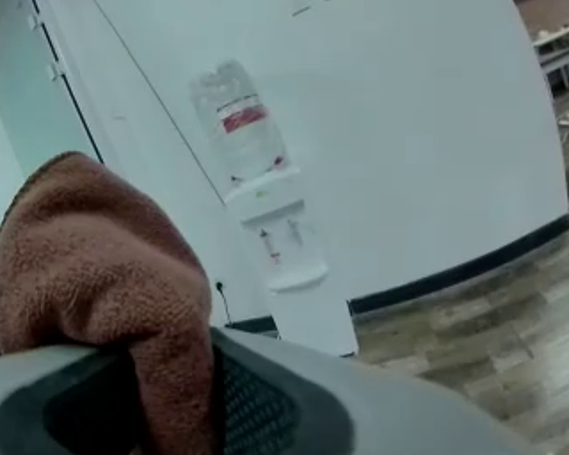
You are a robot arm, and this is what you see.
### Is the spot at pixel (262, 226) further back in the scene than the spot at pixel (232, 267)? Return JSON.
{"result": false}

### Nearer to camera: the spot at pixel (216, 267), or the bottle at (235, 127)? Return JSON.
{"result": "bottle at (235, 127)"}

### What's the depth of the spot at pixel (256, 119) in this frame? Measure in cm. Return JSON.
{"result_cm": 93.4}

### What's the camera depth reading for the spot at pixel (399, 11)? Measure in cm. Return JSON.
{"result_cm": 93.7}

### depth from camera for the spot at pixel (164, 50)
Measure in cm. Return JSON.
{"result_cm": 101.4}

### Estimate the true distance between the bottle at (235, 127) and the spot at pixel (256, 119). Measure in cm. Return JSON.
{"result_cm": 8.5}

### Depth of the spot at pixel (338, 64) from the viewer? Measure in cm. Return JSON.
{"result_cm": 103.4}

